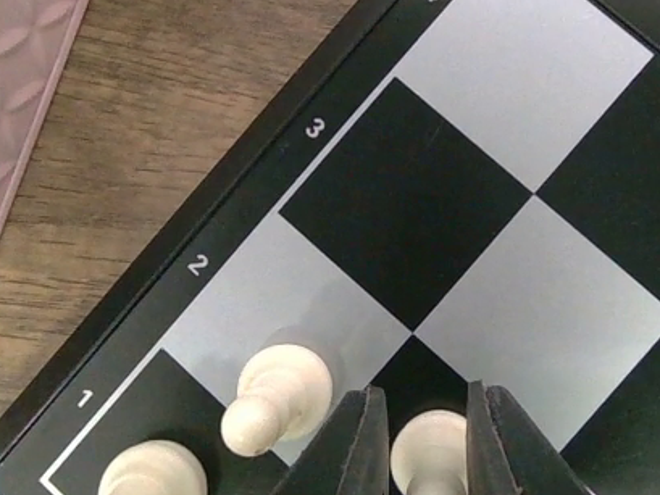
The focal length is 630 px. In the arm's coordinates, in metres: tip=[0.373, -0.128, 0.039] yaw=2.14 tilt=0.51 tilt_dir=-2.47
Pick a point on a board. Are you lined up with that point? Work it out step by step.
Board: at (602, 162)
Going straight down, the gripper lands at: (431, 408)
Gap right in the image ≈ 0.029 m
Gap up in the image ≈ 0.040 m
Image right, in the arm's axes = (cos(yaw), sin(yaw)) = (cos(2.14), sin(2.14)) = (-0.539, 0.842)
Image up, in the arm's axes = (-sin(yaw), cos(yaw)) = (-0.842, -0.539)
Move = gap right × image right + gap up × image up = 0.029 × (-0.539, 0.842) + 0.040 × (-0.842, -0.539) = (-0.049, 0.003) m
New position = tip + move = (0.373, -0.128) + (-0.049, 0.003) = (0.324, -0.125) m
Length of the move = √((-0.049)² + 0.003²) = 0.049 m
Lined up (within 0.02 m)? 0.049 ≥ 0.02, so no
